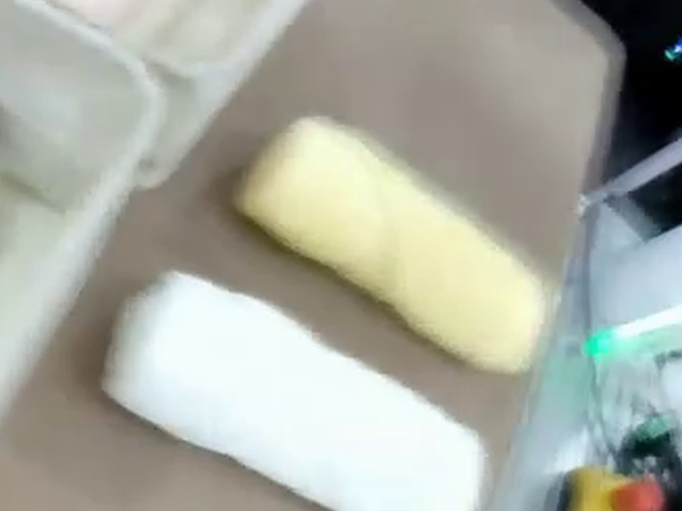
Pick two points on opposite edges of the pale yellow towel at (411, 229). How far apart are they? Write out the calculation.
True size ≈ 8.2 cm
Opposite edges: (368, 296), (437, 191)
Size in pixels = √((437 − 368)² + (296 − 191)²) = 126 px
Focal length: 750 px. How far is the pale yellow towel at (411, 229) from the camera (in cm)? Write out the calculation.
Distance = focal length × true size ÷ size in pixels = 750 × 8.2 ÷ 126 = 48.8 cm
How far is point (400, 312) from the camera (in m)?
0.52
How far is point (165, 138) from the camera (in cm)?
42.2
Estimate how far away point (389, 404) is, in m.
0.41
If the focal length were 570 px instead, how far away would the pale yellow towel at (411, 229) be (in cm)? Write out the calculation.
Distance = focal length × true size ÷ size in pixels = 570 × 8.2 ÷ 126 = 37.1 cm
